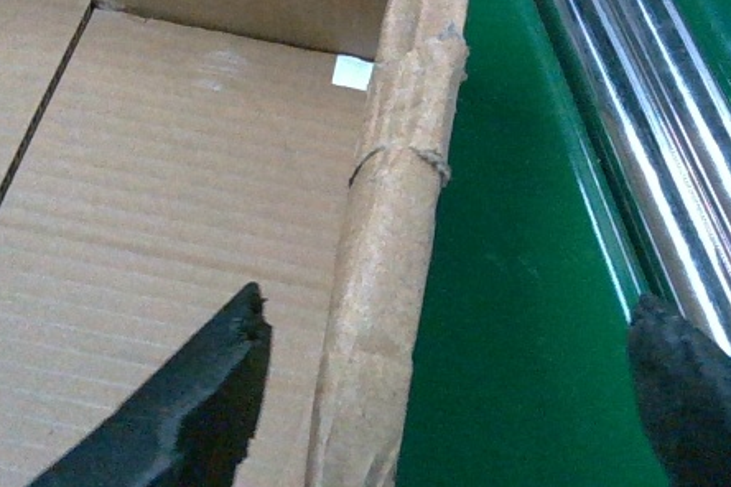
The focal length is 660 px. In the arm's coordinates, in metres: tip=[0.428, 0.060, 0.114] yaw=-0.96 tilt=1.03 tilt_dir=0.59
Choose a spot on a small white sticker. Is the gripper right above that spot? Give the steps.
Small white sticker: at (351, 74)
Going straight down, the gripper lands at: (390, 429)
Offset right in the image ≈ -0.022 m
Offset up in the image ≈ 0.151 m
Image right, in the arm's axes = (cos(yaw), sin(yaw)) = (cos(-0.96), sin(-0.96)) = (0.574, -0.819)
Image up, in the arm's axes = (-sin(yaw), cos(yaw)) = (0.819, 0.574)
Move = offset right × image right + offset up × image up = -0.022 × (0.574, -0.819) + 0.151 × (0.819, 0.574) = (0.111, 0.105) m
New position = tip + move = (0.428, 0.060) + (0.111, 0.105) = (0.539, 0.165) m
Distance to move = √(0.111² + 0.105²) = 0.153 m
Lined up (within 0.02 m)? 0.153 ≥ 0.02, so no
